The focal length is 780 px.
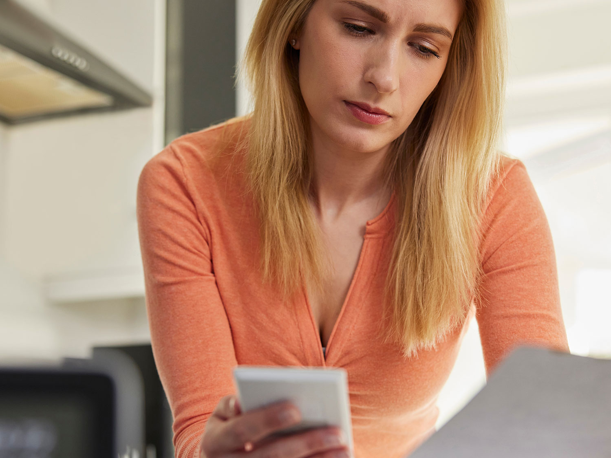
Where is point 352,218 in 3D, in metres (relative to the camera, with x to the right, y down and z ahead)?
(0.07, -0.02, 1.18)

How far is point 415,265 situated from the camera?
108cm

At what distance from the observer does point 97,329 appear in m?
3.12

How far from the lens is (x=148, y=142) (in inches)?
108

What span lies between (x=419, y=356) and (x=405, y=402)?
76mm

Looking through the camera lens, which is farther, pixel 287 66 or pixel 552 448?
pixel 287 66

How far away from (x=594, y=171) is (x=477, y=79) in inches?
89.8

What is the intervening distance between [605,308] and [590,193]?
47 cm

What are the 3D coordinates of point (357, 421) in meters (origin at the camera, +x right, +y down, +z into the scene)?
(0.07, 0.28, 1.11)

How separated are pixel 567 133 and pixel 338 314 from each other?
99.7 inches

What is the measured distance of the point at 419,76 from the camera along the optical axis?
1051 mm

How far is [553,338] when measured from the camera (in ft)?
3.10

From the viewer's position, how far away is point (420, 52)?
1.05 m

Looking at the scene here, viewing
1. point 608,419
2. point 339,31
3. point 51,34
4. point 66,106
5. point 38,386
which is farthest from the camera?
point 66,106

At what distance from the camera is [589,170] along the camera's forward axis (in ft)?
10.7

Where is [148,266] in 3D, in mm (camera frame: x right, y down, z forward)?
(-207, 49, 1020)

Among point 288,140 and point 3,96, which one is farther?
point 3,96

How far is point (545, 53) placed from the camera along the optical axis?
3.19m

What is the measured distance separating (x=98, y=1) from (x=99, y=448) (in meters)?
2.78

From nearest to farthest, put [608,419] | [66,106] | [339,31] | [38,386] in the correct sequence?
[38,386]
[608,419]
[339,31]
[66,106]

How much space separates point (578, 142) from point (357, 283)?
2.51 metres

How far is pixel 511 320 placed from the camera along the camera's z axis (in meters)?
0.95

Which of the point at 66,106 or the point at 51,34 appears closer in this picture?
the point at 51,34
